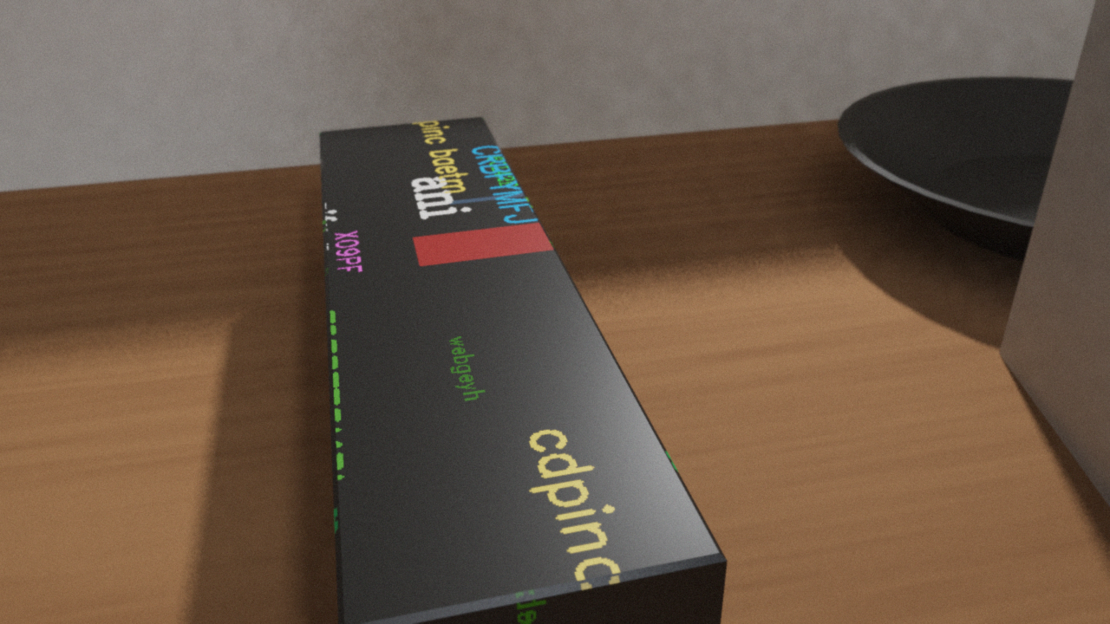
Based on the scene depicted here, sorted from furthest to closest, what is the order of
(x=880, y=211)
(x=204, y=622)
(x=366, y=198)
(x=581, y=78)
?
(x=581, y=78)
(x=880, y=211)
(x=366, y=198)
(x=204, y=622)

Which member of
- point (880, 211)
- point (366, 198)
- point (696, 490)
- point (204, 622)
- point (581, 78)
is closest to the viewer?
point (204, 622)

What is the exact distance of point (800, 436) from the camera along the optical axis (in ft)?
0.63

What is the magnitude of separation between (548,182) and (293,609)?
0.647ft

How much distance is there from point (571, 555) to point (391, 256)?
0.09 metres

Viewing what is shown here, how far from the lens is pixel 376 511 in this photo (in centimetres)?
11.9

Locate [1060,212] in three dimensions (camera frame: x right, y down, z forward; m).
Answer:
(0.107, -0.021, 0.190)

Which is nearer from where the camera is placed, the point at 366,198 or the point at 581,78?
the point at 366,198

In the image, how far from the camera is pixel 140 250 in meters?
0.28

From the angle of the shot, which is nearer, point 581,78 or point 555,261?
point 555,261

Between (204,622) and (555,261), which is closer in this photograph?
(204,622)

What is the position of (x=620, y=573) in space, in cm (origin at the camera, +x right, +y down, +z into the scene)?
(0.8, 3.2, 10.9)

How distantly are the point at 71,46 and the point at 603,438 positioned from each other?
0.33m

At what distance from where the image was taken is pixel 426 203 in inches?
8.18

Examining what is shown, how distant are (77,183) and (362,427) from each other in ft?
1.02

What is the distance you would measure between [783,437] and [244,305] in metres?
0.15

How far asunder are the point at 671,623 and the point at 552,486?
0.92 inches

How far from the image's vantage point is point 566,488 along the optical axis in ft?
0.40

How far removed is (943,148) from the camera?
1.052 ft

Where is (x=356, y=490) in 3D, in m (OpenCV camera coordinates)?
(-0.027, 0.024, 0.122)

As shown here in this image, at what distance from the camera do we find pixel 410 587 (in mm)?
107

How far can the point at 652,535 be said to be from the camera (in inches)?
4.49

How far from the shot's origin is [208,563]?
0.537ft
